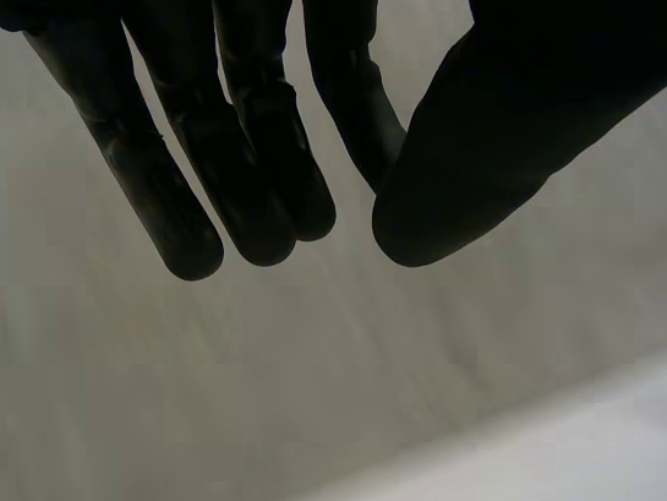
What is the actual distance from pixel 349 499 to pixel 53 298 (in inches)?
15.14

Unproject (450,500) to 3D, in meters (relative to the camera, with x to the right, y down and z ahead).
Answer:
(0.115, 0.246, 0.463)

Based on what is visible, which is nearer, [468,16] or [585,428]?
[585,428]

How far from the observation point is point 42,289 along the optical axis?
1.606ft

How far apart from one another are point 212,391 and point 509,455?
1.099 ft

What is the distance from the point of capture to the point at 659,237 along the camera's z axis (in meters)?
0.689

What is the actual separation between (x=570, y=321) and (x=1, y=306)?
681 mm

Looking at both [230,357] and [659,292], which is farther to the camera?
[659,292]

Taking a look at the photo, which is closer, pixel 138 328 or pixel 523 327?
pixel 138 328

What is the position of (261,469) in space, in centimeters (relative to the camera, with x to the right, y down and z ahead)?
(-8.2, 25.0, 53.5)

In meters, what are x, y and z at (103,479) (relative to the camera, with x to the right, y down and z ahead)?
(-0.246, 0.245, 0.494)

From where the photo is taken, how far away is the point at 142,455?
0.505m

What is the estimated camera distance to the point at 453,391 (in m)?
0.598

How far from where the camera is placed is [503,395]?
61.5 cm

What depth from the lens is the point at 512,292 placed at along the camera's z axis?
2.052 ft

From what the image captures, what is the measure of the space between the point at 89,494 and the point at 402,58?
614 mm

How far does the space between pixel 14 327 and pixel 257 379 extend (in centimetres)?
25.9

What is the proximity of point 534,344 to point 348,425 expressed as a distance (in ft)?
0.880

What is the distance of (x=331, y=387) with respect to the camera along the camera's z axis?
56.0 centimetres

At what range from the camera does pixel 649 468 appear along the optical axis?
0.429 metres

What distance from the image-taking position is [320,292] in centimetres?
56.2
